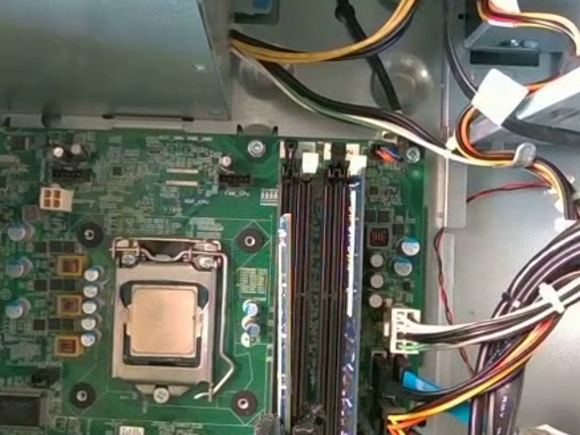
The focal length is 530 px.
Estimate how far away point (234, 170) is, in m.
0.247
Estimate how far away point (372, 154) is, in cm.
24.5
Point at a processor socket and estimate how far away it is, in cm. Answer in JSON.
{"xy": [169, 280], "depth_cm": 24.1}
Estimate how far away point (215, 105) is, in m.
0.231
